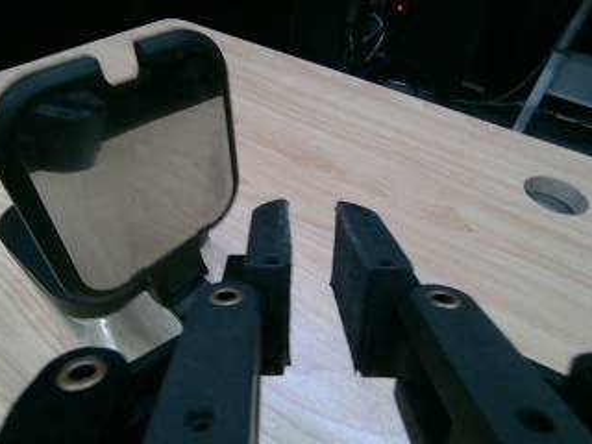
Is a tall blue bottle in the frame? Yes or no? No.
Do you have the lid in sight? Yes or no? Yes.
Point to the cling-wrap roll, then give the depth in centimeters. Not in frame.
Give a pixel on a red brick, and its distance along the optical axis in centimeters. Not visible.
